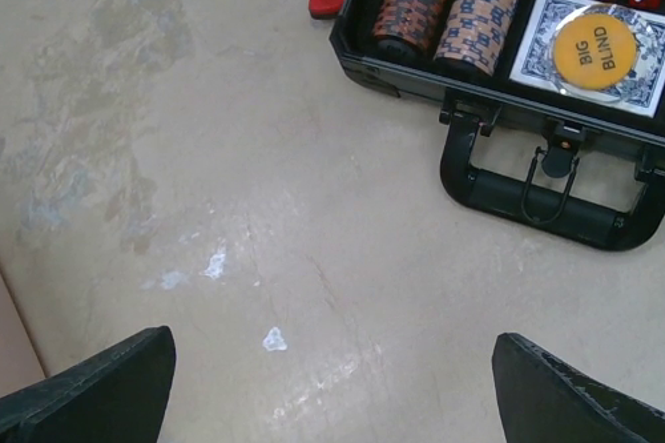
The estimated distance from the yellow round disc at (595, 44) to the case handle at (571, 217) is 10.8cm.
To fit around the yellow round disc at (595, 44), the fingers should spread 5.0cm.
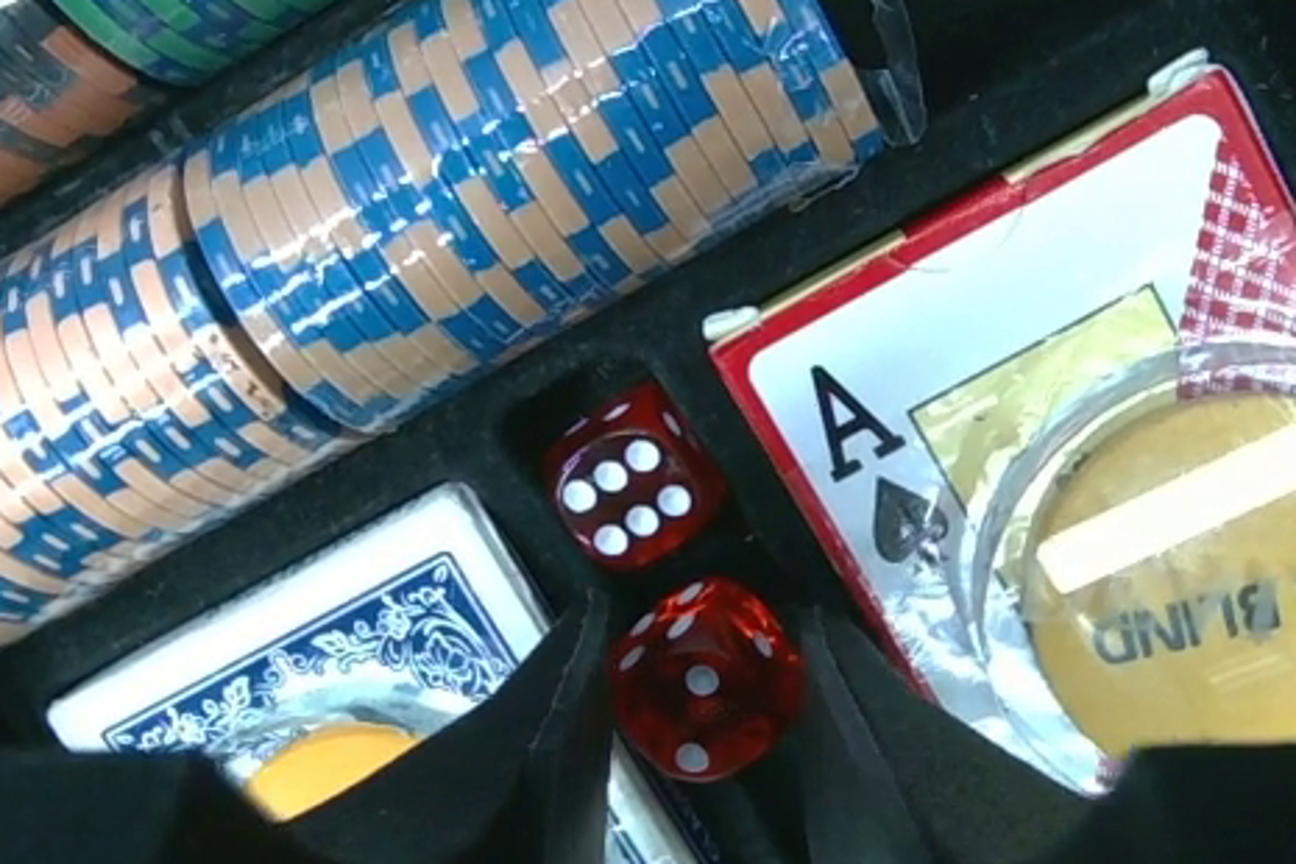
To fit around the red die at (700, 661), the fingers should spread 2.3cm.
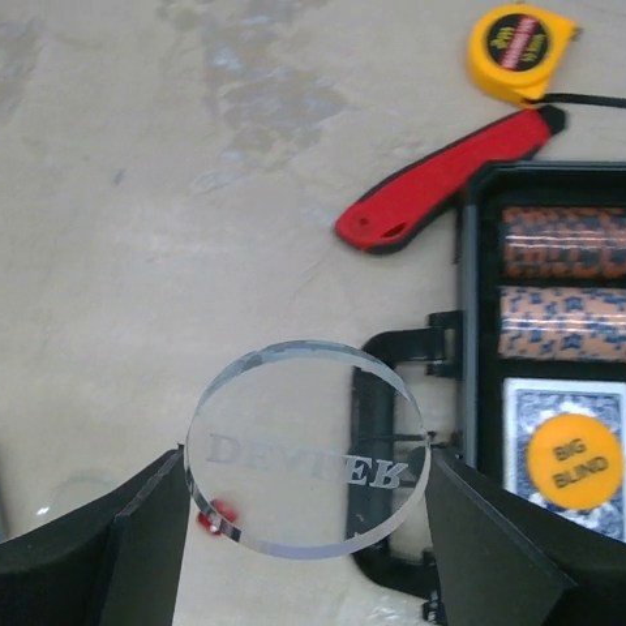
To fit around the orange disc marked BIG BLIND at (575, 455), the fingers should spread 4.8cm.
